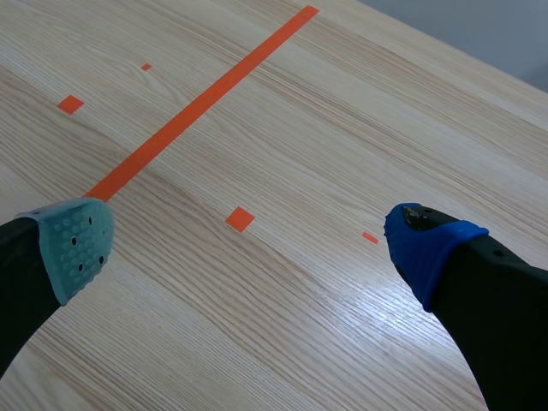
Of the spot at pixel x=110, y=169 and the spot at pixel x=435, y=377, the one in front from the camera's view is the spot at pixel x=435, y=377.
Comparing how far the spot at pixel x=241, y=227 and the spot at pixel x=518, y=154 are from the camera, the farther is the spot at pixel x=518, y=154.
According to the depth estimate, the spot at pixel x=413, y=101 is 40.4 cm from the camera.
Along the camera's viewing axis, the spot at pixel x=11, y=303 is 7.8 cm out.
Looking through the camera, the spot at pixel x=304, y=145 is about 35.2 cm away.
